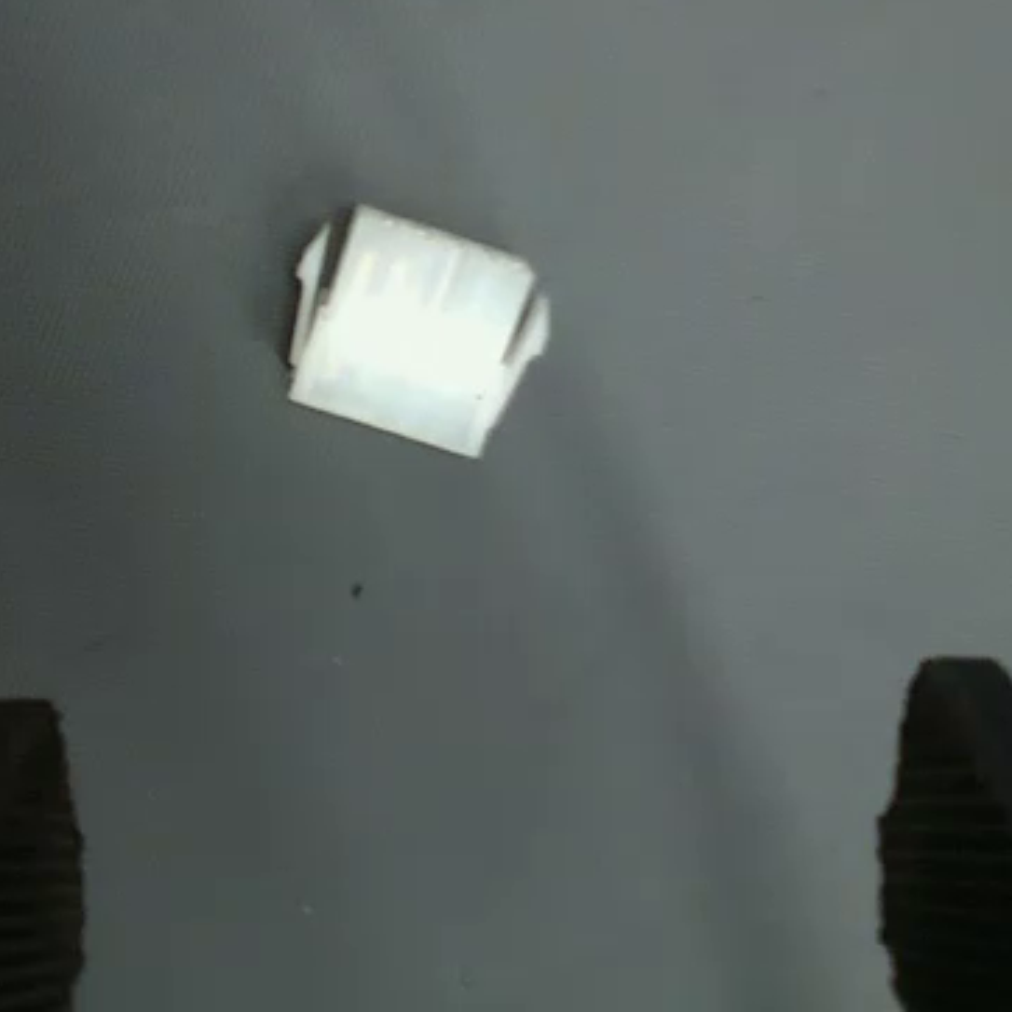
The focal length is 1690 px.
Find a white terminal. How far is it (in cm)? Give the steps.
Pixel: (412, 331)
Opposite edges: (297, 292), (527, 369)
Size in pixels = sqrt((527 - 297)^2 + (369 - 292)^2) = 243 px
Physical size ≈ 3.0 cm
Distance from the camera = focal length * physical size / size in pixels = 1690 * 3.0 / 243 = 20.9 cm
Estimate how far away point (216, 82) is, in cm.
20.7
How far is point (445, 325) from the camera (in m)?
0.20
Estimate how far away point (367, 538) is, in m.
0.22
